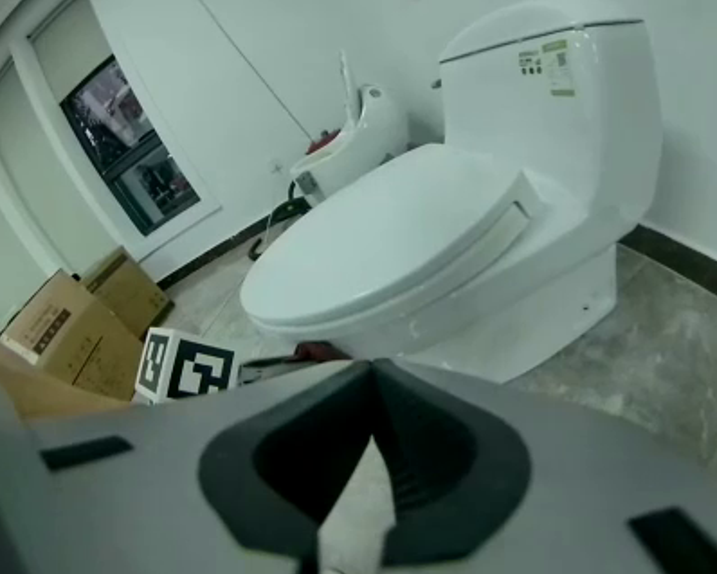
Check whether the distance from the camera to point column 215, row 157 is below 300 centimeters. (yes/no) Yes
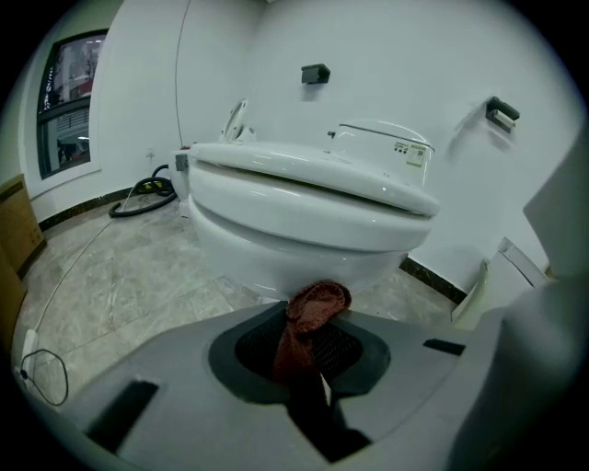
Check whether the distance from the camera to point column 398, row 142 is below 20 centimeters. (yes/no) No
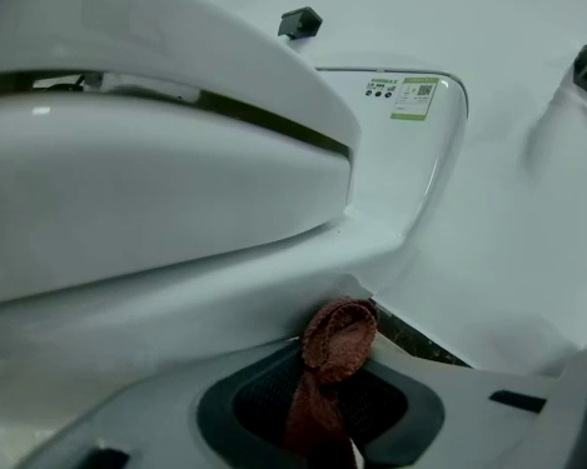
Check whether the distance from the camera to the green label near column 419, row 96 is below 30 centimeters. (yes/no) Yes
